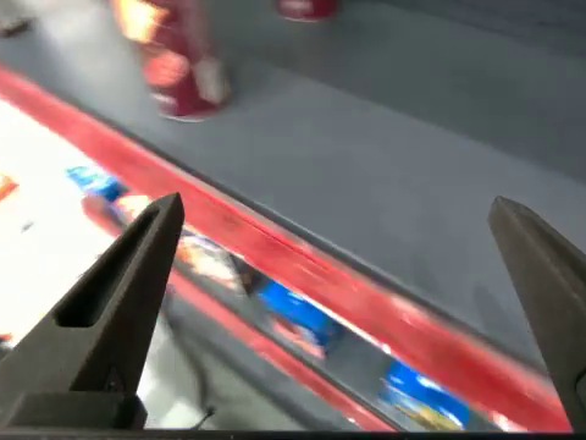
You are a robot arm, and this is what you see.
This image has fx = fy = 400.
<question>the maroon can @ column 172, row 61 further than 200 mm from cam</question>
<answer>Yes</answer>
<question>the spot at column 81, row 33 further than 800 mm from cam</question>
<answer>No</answer>
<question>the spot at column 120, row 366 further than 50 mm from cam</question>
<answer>Yes</answer>
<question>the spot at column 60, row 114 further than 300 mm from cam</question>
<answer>Yes</answer>
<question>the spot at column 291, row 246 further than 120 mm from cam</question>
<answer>Yes</answer>
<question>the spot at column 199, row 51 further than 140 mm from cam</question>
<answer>Yes</answer>
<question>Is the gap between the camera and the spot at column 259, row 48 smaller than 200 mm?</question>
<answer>No</answer>
